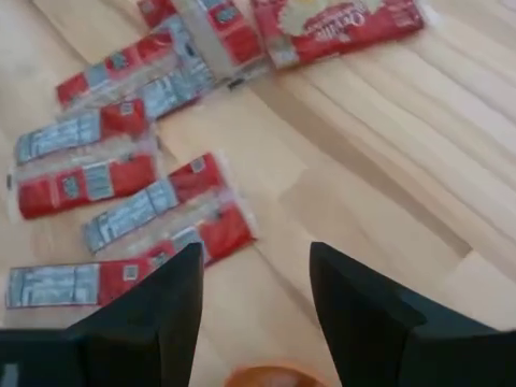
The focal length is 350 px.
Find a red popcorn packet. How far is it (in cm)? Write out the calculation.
Location: (312, 30)
Edges: (261, 33), (410, 33)
Apparent size = 410 - 261 = 149 px
Actual size ≈ 15.4 cm
Depth = focal length · actual size / apparent size = 350 · 15.4 / 149 = 36.2 cm
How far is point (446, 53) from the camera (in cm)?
34.9
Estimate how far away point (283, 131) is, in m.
0.360
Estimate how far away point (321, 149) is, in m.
0.348
